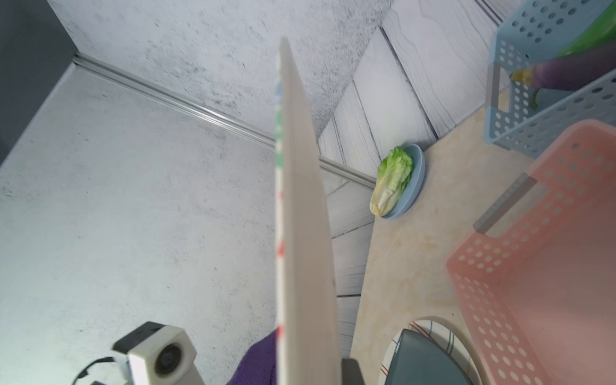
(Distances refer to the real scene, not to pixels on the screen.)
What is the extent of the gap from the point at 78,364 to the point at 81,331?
5.9cm

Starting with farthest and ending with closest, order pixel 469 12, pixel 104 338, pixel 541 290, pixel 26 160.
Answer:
pixel 26 160 > pixel 104 338 > pixel 469 12 > pixel 541 290

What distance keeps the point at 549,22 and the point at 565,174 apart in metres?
0.232

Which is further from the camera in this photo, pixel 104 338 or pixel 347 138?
pixel 347 138

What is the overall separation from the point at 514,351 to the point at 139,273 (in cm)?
70.1

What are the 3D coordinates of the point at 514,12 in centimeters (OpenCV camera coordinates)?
(29.0, -23.4, 37.7)

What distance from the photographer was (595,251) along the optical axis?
0.823ft

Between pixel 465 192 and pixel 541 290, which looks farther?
pixel 465 192

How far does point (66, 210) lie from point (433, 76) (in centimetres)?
82.3

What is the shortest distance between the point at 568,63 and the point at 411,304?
0.407 meters

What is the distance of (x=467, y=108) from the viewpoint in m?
0.538

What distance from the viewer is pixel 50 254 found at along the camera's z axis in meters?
0.554

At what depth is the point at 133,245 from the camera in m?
0.609

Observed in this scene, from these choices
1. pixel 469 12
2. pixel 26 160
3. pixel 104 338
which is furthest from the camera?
pixel 26 160

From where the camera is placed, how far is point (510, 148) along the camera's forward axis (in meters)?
0.345

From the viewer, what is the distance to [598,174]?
25.4cm

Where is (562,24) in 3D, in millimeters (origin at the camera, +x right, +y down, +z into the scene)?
(344, -211, 359)

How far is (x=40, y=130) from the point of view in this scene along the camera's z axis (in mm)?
623

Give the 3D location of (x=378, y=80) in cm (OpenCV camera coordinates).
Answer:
(15.4, -22.2, 57.6)

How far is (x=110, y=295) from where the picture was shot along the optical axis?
0.564 meters

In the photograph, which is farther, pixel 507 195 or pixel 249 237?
pixel 249 237

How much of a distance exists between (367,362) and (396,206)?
0.361 meters

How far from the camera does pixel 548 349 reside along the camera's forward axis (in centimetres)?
25.5
